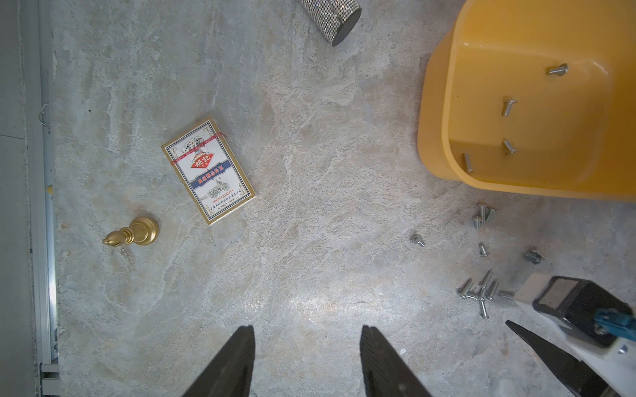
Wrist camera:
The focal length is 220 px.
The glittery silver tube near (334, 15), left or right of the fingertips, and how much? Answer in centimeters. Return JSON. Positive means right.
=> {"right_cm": 2.1}
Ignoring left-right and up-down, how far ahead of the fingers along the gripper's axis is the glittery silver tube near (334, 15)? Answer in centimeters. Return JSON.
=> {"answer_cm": 18.9}
